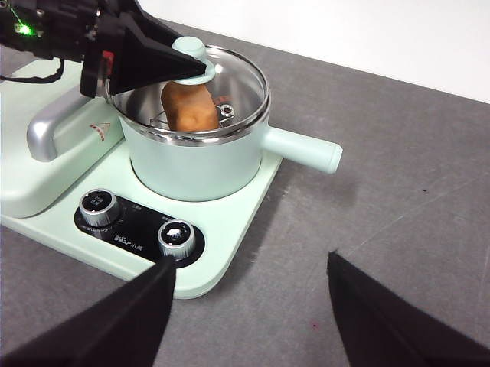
- Pushing a blind up over this picture from the bottom, which disappears first: the orange-brown potato at x=190, y=108 or the steamer at x=200, y=164?
= the steamer
- Sweeping a ruler's edge bottom-to-top across the picture, which object does it meet first, the lid at x=236, y=84 or the steamer at x=200, y=164?
= the steamer
